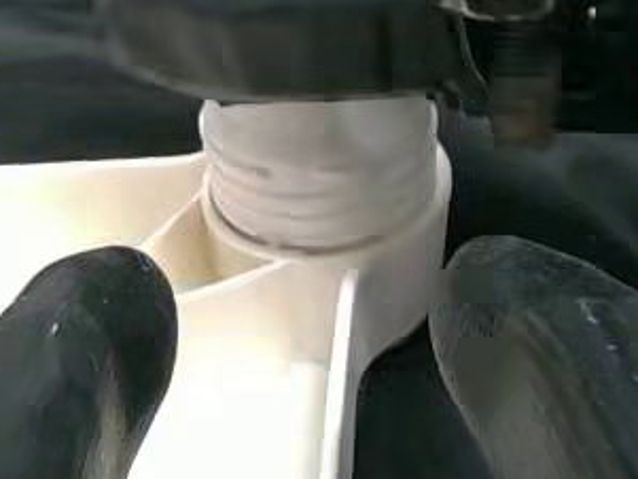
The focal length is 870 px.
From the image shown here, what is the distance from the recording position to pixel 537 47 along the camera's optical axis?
0.112m

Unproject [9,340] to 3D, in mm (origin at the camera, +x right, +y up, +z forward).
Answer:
(-27, -9, 71)

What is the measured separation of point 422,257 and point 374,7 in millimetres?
86

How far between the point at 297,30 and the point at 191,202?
0.088m

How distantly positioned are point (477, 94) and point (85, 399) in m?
0.073

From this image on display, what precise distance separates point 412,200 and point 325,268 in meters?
0.022

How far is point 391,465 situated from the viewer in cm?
17.5

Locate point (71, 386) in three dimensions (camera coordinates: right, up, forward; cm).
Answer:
(-1.9, -1.2, 6.6)

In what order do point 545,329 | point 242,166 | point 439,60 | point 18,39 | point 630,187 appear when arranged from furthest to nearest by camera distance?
point 18,39, point 630,187, point 242,166, point 439,60, point 545,329

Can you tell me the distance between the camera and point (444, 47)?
0.369 ft

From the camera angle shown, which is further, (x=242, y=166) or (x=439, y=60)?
(x=242, y=166)

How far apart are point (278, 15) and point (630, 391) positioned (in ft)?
0.221

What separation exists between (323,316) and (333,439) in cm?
3.4

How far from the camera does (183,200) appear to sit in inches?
7.99

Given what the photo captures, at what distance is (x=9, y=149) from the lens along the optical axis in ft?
0.832

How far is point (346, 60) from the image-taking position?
11.5cm

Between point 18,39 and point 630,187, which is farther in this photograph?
point 18,39

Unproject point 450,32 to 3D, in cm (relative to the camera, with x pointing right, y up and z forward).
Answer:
(1.6, 2.6, 10.9)

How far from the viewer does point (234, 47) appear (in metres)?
0.116

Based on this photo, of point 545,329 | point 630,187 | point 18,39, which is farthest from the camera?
point 18,39

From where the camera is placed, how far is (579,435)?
67mm

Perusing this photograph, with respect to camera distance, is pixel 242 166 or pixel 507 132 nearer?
pixel 507 132

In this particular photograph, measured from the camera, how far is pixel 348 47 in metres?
0.114
